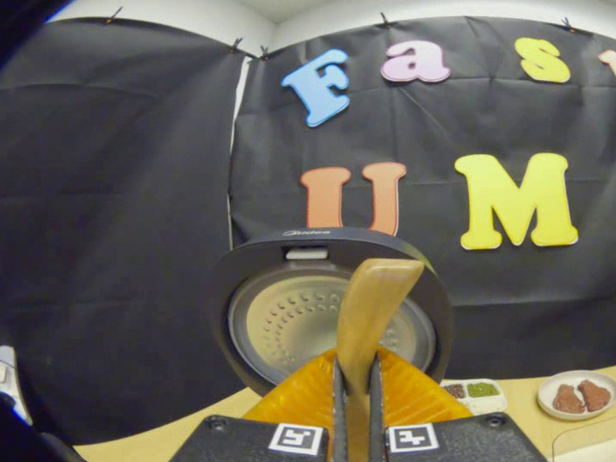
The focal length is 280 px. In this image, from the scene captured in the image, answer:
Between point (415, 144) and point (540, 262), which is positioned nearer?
point (540, 262)

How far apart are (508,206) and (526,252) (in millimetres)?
155

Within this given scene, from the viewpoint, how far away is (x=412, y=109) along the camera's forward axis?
734 mm

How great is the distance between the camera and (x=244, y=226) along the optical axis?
0.887 m

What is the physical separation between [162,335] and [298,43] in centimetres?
132.9

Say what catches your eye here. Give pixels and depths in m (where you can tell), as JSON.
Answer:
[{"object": "wooden spoon", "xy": [370, 317], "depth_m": 0.110}, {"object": "small plate", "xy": [579, 396]}]

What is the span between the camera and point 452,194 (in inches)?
26.80

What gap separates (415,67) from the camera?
2.359ft

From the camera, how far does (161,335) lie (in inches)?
30.41

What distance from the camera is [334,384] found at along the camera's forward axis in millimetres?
99

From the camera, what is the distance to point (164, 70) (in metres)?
0.892

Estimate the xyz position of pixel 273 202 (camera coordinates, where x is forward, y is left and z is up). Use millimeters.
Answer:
(852, 110, 100)

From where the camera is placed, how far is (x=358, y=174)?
756mm

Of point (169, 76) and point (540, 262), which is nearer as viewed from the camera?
point (540, 262)

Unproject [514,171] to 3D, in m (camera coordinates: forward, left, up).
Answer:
(0.609, -0.580, 0.205)

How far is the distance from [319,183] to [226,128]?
434mm

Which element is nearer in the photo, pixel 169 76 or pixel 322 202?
pixel 322 202
